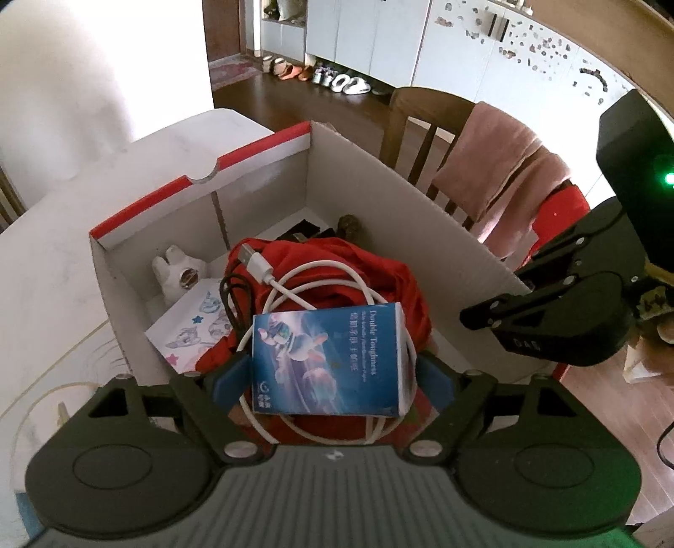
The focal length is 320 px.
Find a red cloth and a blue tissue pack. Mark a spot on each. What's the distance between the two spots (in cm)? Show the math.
Red cloth: pixel (389, 276), depth ≈ 19.7 cm
Blue tissue pack: pixel (328, 360), depth ≈ 13.6 cm
Offset in the image plane ≈ 5.3 cm
Depth offset = 19.7 - 13.6 = 6.1 cm
Distance = √(offset in the image plane² + depth offset²) = √(5.3² + 6.1²) = 8.1 cm
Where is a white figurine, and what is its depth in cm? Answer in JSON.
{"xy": [179, 275], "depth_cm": 24.6}
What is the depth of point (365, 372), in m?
0.131
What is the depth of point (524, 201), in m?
0.461
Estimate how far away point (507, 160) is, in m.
0.461
